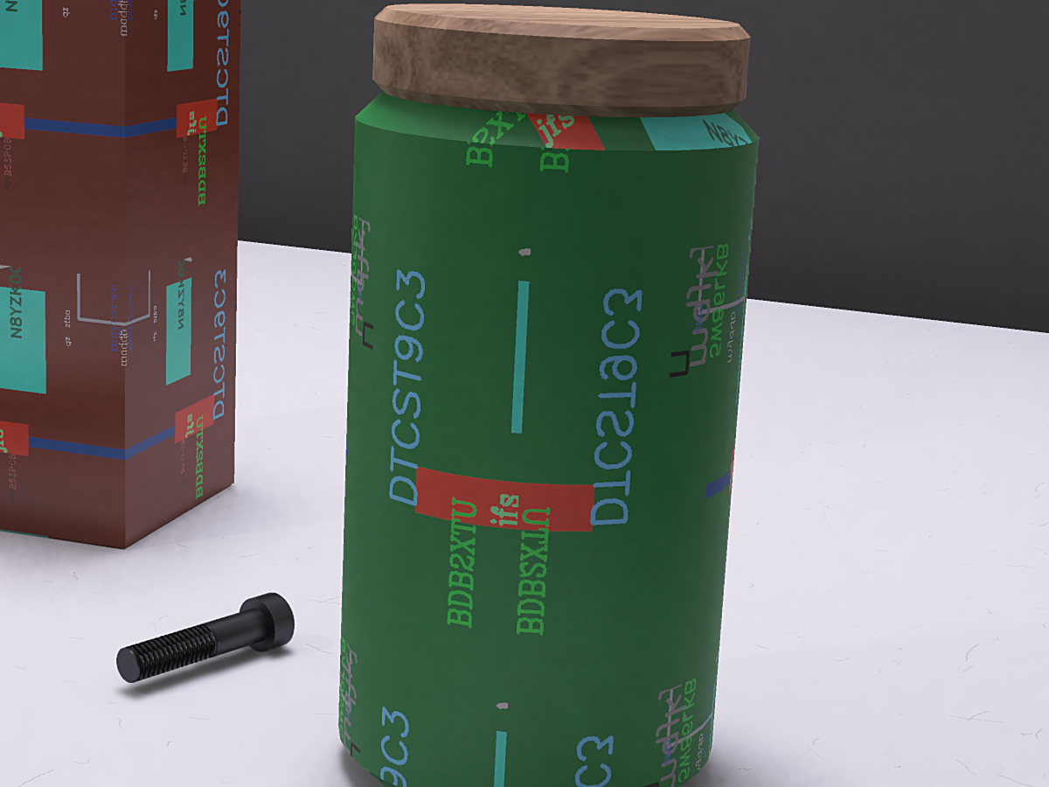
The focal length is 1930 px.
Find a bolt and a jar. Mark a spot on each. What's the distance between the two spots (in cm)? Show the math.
Bolt: at (211, 638), depth ≈ 41.9 cm
Jar: at (542, 394), depth ≈ 33.0 cm
Gap in the image plane ≈ 8.9 cm
Depth gap = 41.9 − 33.0 = 8.9 cm
Distance = √(gap in the image plane² + depth gap²) = √(8.9² + 8.9²) = 12.6 cm
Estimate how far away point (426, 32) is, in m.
0.33
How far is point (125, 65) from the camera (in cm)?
46.7
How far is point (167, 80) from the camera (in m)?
0.49
